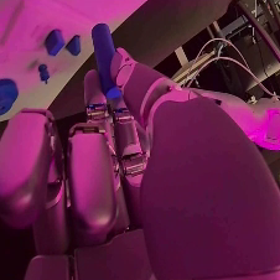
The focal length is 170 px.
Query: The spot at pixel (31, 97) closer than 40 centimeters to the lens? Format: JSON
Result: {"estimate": true}
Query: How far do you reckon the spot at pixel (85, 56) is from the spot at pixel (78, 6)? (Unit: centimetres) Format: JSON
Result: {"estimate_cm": 12.6}
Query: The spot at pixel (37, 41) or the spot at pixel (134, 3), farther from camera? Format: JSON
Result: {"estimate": "spot at pixel (134, 3)"}
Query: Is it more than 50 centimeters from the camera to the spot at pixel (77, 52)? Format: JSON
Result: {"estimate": false}
